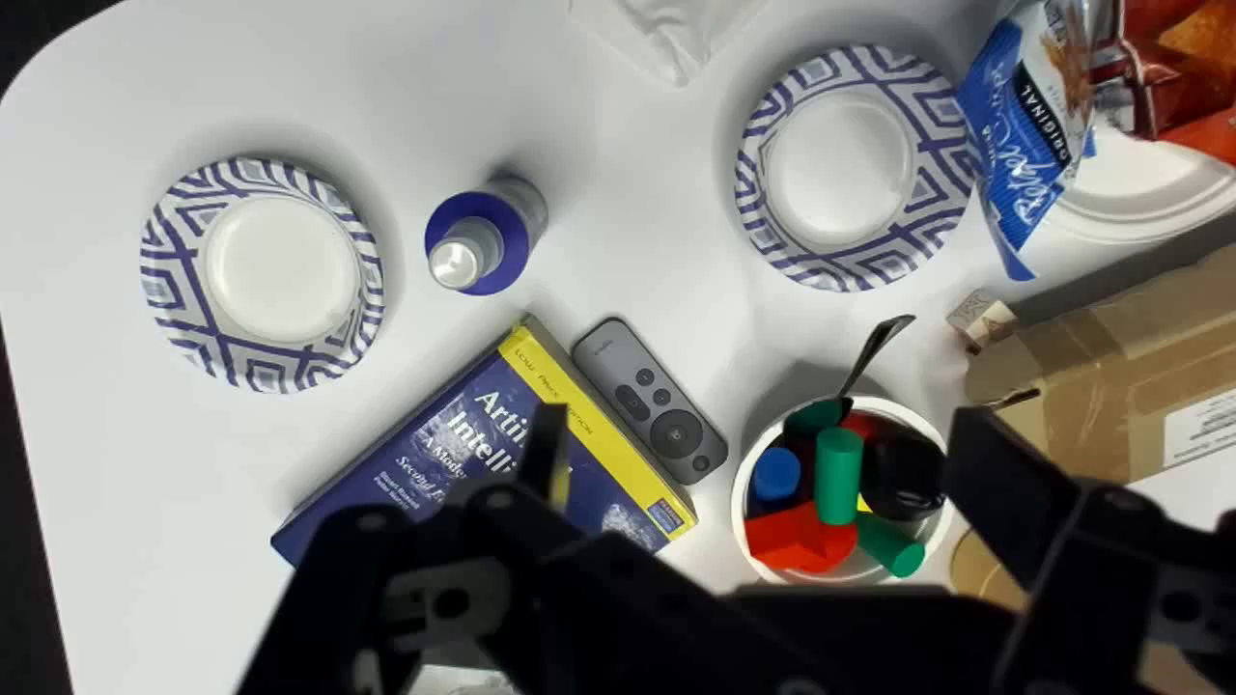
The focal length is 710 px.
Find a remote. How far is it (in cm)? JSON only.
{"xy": [611, 355], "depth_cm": 49.9}
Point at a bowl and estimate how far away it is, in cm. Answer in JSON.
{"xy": [864, 568], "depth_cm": 51.6}
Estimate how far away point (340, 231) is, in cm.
47.0
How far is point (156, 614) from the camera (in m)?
0.562
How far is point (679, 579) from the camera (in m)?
0.089
